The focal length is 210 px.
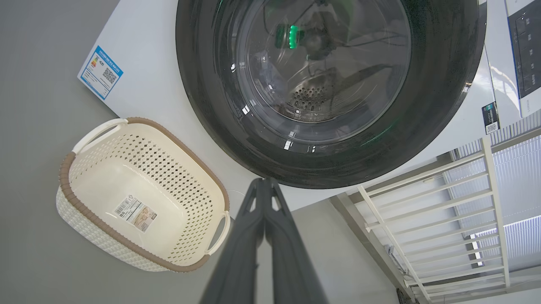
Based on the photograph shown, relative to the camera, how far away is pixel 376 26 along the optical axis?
30.9 cm

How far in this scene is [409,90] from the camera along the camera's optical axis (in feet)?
1.055

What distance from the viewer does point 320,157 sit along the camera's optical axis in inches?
16.14

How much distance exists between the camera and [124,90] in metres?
0.426

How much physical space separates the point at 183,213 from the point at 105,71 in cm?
35.4

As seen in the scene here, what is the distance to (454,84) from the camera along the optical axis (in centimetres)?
28.8

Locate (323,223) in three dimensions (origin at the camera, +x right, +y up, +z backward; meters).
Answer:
(0.306, -0.426, -1.148)

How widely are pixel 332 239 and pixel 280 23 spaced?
1.140 m

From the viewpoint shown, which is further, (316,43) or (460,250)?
(460,250)

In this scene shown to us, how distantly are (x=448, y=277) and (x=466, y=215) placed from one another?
523 mm

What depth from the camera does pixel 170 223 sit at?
18.75 inches

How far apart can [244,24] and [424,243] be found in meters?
1.835

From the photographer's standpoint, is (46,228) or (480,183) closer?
(46,228)

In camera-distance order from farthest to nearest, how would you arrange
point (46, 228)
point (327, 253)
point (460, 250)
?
point (460, 250), point (327, 253), point (46, 228)

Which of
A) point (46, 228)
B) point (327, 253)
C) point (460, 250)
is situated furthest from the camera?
point (460, 250)

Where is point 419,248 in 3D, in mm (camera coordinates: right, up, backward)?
(1100, -737, -1460)

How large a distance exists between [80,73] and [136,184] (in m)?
0.265

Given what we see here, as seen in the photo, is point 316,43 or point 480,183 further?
point 480,183

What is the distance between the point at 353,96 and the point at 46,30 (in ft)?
2.224

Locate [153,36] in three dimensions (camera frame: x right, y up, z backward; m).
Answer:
(-0.201, 0.194, -0.353)

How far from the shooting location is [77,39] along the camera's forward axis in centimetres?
48.1

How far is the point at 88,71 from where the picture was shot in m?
0.416

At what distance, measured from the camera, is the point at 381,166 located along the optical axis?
37.4 cm
